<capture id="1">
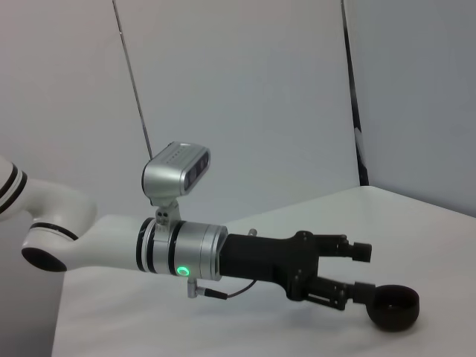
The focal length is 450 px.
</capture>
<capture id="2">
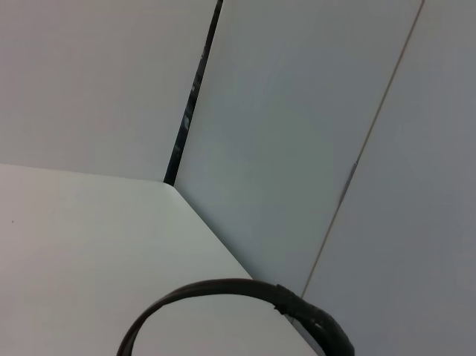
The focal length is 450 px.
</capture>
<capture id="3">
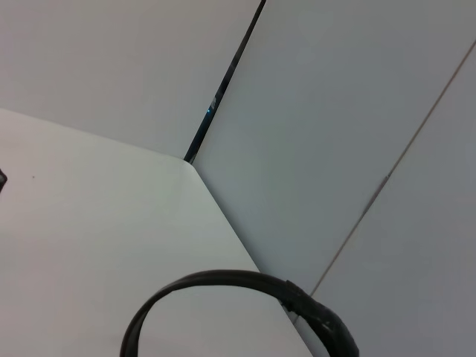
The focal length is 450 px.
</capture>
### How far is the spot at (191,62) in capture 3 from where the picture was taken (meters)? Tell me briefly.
The depth is 0.736 m.

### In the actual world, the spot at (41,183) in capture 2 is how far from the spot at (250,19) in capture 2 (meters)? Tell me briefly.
Looks like 0.395 m.

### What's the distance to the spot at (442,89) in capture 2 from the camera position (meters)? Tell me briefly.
0.411 m, roughly.

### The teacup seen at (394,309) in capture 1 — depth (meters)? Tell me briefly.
0.439 m, roughly.

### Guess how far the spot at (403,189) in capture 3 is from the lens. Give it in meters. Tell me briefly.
Close to 0.455 m.

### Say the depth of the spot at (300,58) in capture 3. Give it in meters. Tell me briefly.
0.632 m.

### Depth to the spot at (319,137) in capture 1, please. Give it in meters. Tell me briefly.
Around 0.883 m.

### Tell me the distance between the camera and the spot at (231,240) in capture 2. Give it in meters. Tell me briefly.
I'd estimate 0.677 m.

